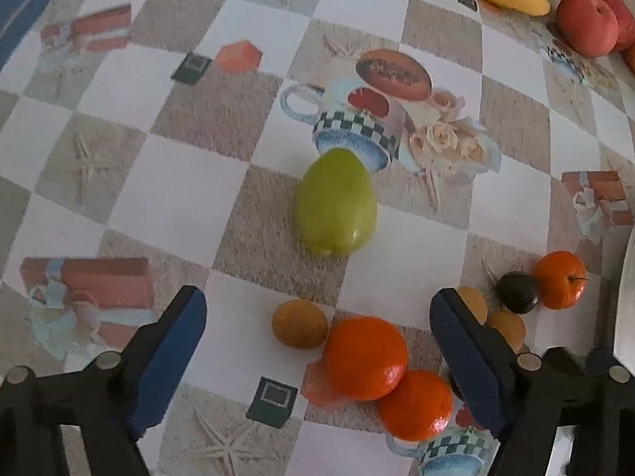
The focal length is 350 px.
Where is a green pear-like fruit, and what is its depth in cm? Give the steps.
Pixel: (335, 207)
Opposite edges: (335, 148), (335, 256)
Size in pixels = 256 - 148 = 108 px
True size ≈ 5.1 cm
Depth = focal length × true size / size in pixels = 350 × 5.1 / 108 = 16.5 cm
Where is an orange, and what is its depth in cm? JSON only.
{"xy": [366, 355], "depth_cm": 13.2}
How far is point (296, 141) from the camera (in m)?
0.197
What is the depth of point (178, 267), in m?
0.168
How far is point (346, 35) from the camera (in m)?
0.226
